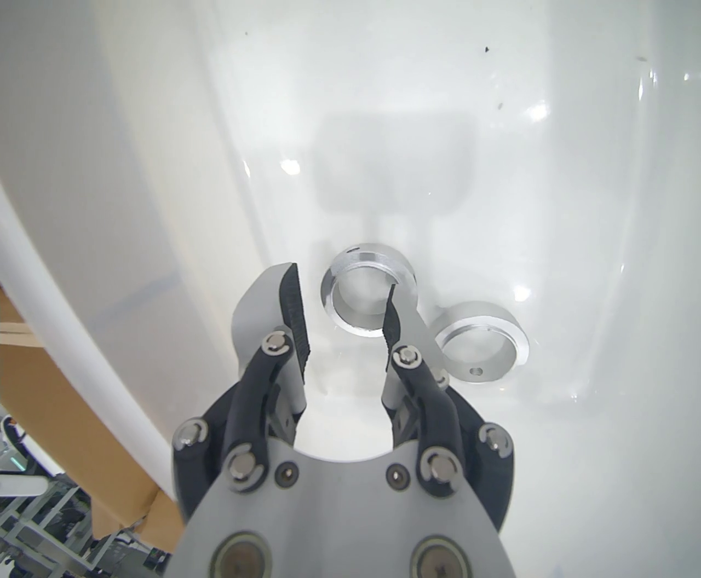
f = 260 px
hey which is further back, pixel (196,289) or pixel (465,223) pixel (196,289)
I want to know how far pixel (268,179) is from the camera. ~12.9 cm
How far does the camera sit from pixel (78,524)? ~256.8 cm
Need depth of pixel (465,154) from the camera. ~10.8 cm
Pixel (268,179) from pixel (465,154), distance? ~9.1 cm
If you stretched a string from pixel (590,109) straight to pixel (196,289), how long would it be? ~21.9 cm
